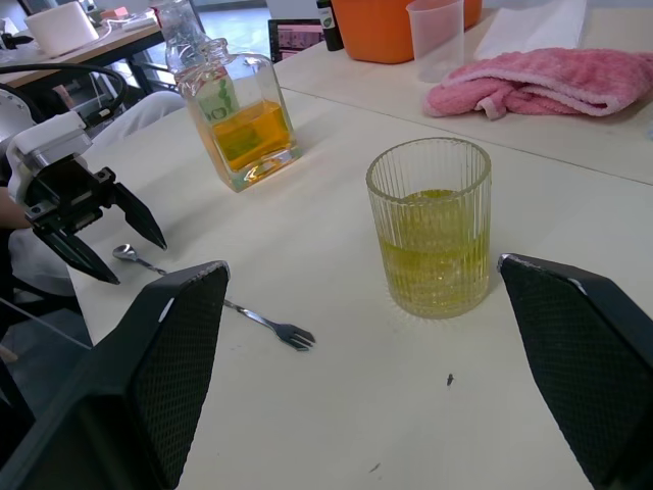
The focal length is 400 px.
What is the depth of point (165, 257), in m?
0.373
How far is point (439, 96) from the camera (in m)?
0.447
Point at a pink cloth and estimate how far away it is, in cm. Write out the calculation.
Position in the image: (554, 81)
Edge pixels: (537, 50), (539, 114)
Size in pixels = √((539 - 537)² + (114 - 50)²) = 64 px
True size ≈ 6.8 cm
Distance from the camera = focal length × true size / size in pixels = 400 × 6.8 / 64 = 42.5 cm
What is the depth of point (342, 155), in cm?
44.7
